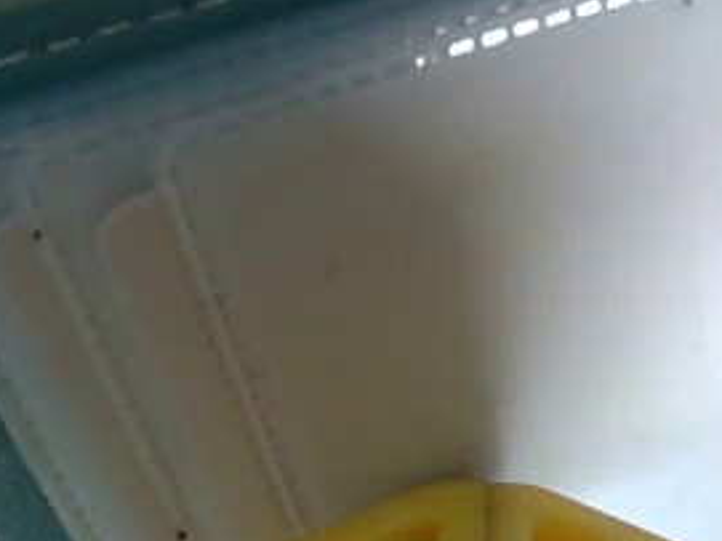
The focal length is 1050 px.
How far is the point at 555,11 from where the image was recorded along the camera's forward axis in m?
0.069

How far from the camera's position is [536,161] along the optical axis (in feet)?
0.251

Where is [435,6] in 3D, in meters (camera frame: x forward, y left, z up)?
(0.067, -0.005, 0.017)

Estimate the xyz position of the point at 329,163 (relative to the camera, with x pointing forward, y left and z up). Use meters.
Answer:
(0.071, 0.002, 0.007)

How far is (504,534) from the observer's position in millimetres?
82

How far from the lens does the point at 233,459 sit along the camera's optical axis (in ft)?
0.280

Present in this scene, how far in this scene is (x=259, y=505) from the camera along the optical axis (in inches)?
3.52

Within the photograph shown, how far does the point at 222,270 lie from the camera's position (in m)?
0.075

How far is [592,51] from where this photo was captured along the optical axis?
7.2 cm

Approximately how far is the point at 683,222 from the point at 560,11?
2.5 centimetres

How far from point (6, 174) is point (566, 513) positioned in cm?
5.0

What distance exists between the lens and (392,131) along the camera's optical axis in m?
0.071

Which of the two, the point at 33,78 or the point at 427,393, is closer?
the point at 33,78

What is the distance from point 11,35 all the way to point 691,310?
0.061 m

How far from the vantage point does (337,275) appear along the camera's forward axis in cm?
7.7

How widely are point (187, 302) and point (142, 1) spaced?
0.072ft

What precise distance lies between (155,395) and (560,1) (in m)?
0.041

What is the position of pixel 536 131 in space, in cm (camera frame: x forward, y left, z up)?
(7.5, -1.3, 1.0)
